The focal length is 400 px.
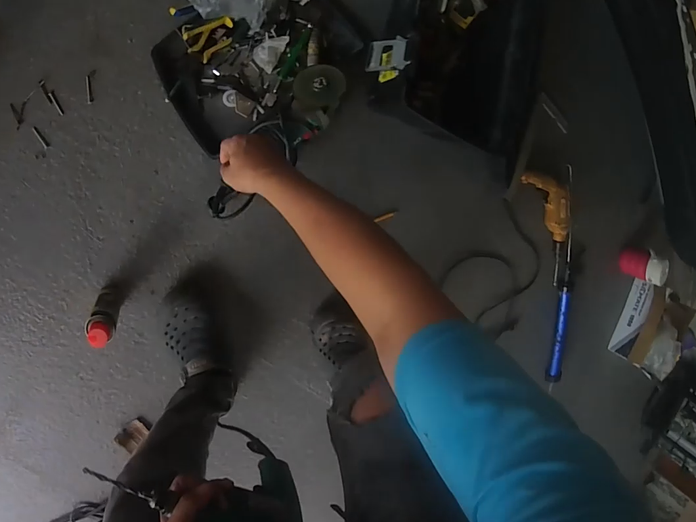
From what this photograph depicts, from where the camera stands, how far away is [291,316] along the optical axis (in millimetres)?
841

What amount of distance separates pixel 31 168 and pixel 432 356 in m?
0.709

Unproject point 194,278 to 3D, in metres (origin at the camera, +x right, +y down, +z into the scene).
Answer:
(-0.292, 0.032, 0.730)

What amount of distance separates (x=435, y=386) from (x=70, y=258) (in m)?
0.679

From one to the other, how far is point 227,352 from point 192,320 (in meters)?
0.132

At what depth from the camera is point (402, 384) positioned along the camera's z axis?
0.273 metres

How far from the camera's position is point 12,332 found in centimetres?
58.4

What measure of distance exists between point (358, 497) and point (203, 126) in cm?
63.7

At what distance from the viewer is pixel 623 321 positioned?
1.537 meters

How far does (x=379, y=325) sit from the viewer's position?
316 millimetres

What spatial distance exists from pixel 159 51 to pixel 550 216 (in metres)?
1.077

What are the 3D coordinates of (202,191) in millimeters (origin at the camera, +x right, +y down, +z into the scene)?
(-262, -130, 694)

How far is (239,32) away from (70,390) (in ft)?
2.596

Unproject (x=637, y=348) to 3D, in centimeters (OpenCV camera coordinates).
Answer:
(128.9, 33.9, 139.6)

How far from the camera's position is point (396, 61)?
2.013ft

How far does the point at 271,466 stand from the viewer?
50.2cm

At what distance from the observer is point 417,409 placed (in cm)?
25.7

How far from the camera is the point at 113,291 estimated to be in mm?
663
